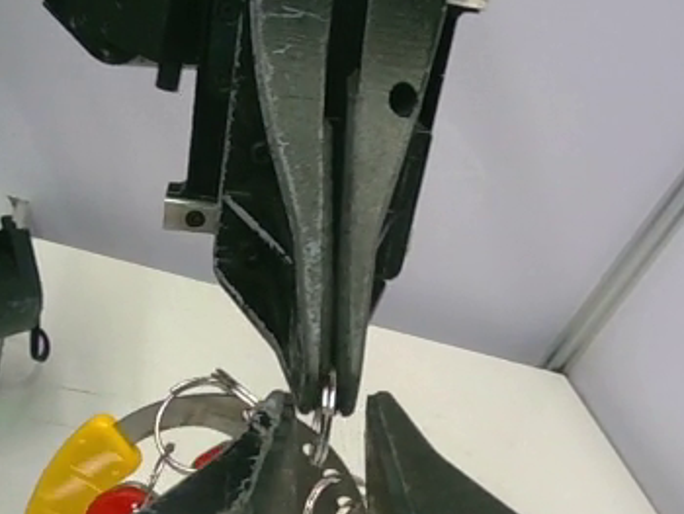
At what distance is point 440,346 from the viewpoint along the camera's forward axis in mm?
931

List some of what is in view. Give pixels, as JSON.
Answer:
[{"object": "red-tag key", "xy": [122, 513]}, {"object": "yellow-tag key", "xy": [83, 466]}]

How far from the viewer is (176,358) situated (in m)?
0.684

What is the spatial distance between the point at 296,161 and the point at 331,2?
1.70 inches

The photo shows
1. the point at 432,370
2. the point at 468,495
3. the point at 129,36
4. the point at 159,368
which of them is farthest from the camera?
the point at 432,370

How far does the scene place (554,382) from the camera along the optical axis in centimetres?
99.0

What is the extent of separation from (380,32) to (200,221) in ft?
0.270

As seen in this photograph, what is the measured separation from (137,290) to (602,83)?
0.553 meters

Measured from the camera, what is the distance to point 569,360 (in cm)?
106.3

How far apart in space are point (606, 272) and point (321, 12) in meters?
0.900

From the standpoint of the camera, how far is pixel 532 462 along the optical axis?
0.806 m

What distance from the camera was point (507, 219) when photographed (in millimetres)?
937

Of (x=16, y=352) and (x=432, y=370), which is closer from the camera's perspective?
(x=16, y=352)

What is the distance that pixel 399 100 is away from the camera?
0.202 meters

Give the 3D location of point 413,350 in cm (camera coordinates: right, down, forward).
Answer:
(8.4, 11.1, 89.0)

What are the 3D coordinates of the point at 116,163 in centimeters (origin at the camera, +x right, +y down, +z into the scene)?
(-23.1, -9.5, 78.8)

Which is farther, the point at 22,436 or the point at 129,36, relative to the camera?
the point at 22,436

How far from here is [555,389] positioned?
0.976m
